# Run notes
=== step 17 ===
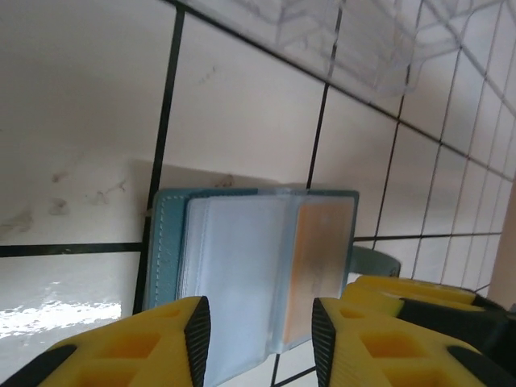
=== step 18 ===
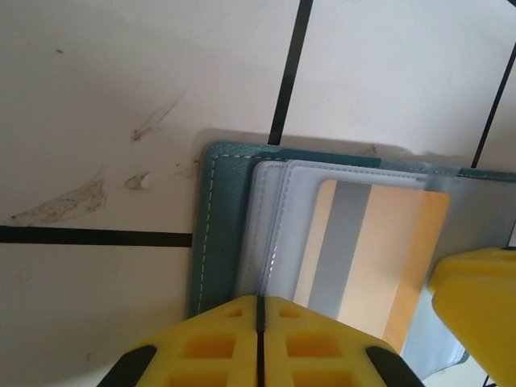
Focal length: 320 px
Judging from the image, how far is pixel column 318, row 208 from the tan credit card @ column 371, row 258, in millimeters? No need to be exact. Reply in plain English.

They're about 30 mm apart.

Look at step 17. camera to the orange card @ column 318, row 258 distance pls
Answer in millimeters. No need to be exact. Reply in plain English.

About 200 mm from the camera.

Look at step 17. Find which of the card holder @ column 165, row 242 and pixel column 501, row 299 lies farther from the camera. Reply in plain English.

I'd go with pixel column 501, row 299.

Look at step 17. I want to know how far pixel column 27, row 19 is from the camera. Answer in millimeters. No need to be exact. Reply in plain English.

Around 97 mm.

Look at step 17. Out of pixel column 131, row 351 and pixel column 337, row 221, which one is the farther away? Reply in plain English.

Probably pixel column 337, row 221.

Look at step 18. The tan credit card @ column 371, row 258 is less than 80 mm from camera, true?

nope

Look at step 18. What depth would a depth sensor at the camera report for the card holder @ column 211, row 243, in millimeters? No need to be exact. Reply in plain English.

86 mm or so.

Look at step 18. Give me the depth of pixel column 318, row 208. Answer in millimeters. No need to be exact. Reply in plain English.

94 mm.

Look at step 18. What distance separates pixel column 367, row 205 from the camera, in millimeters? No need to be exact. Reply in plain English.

Around 101 mm.

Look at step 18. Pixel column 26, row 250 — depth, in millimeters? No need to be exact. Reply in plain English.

I'd estimate 69 mm.

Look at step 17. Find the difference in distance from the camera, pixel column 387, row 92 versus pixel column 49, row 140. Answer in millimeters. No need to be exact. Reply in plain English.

by 136 mm

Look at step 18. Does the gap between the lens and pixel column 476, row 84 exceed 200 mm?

nope

